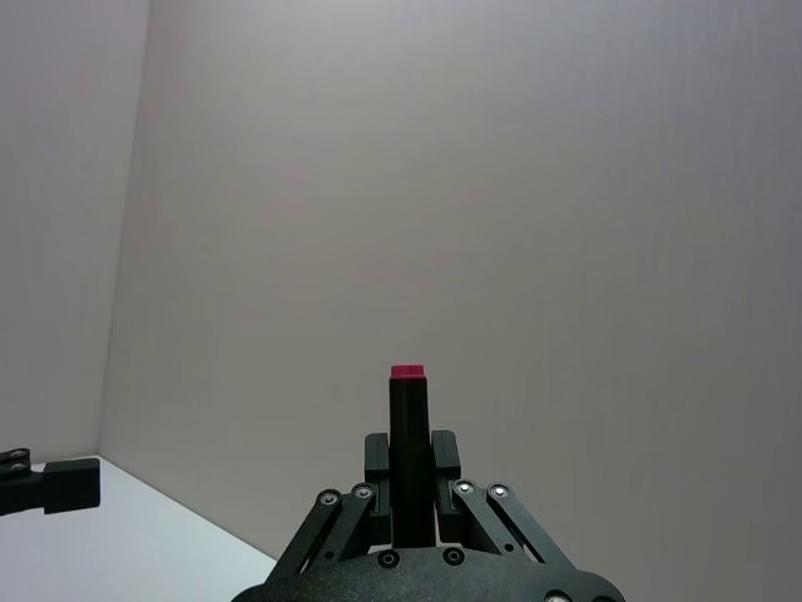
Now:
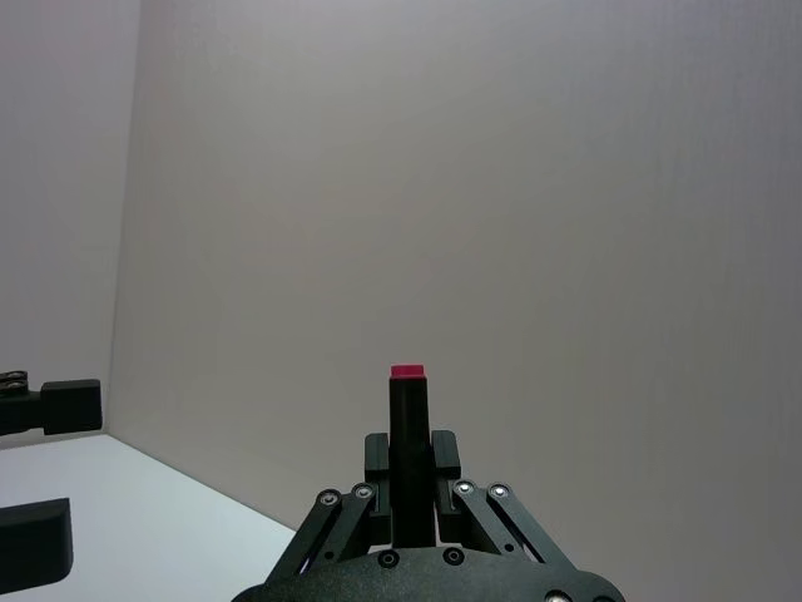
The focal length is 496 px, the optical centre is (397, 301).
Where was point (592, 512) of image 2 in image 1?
[576, 561]
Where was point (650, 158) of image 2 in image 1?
[636, 219]
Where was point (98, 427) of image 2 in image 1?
[96, 504]
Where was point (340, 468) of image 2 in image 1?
hidden
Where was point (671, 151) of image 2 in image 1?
[655, 213]
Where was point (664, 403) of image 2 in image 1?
[647, 458]
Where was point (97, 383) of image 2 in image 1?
[96, 462]
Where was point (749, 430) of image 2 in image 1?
[728, 490]
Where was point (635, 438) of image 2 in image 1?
[619, 491]
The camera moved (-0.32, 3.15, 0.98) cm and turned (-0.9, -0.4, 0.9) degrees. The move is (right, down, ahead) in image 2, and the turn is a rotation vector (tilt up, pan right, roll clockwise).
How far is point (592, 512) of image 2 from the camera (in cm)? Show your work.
In image 1: (576, 561)
Lens distortion: small
With the camera's turn undone = (576, 561) rotated by (0.9, 0.4, -0.9) degrees = (582, 549)
Parallax in y = 549 − 512 = 37 px
Pixels from centre = 549 − 301 = 248 px
Depth = (focal length × move down − pixels from centre × move ahead) / parallax = (496 × 3.15 − 248 × 0.98) / 37 = (1562.4 − 243.04) / 37 = 1319.36 / 37 = 35.7 cm
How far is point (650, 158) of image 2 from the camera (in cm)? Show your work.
In image 1: (636, 219)
Lens distortion: small
With the camera's turn undone = (636, 219) rotated by (0.9, 0.4, -0.9) degrees = (640, 207)
Parallax in y = 207 − 158 = 49 px
Pixels from centre = 207 − 301 = -94 px
Depth = (focal length × move down − pixels from centre × move ahead) / parallax = (496 × 3.15 − (-94) × 0.98) / 49 = (1562.4 − (-92.12)) / 49 = 1654.52 / 49 = 33.8 cm
